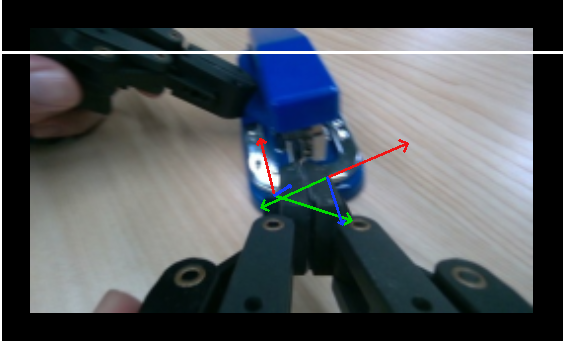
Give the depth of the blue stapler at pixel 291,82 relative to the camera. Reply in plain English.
From the viewpoint of this photo, the blue stapler at pixel 291,82 is 96 mm away.
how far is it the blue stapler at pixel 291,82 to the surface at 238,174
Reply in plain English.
A straight line from the blue stapler at pixel 291,82 to the surface at 238,174 would be 65 mm long.
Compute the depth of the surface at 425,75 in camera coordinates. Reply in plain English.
From the lens, the surface at 425,75 is about 170 mm away.
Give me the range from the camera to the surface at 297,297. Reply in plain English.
Looking through the camera, the surface at 297,297 is about 104 mm away.
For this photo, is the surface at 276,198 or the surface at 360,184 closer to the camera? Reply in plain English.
The surface at 276,198 and the surface at 360,184 differ in depth, and the closer of them is the surface at 276,198.
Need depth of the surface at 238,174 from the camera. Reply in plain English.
Looking through the camera, the surface at 238,174 is about 142 mm away.
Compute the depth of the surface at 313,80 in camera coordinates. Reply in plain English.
The depth of the surface at 313,80 is 95 mm.
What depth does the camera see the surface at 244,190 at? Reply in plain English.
The distance from the camera to the surface at 244,190 is 136 mm.
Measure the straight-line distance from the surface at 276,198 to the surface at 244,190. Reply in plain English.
The vector from the surface at 276,198 to the surface at 244,190 has a length of 47 mm.
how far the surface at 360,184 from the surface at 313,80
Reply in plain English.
Measured in 3D, the distance from the surface at 360,184 to the surface at 313,80 is 55 mm.
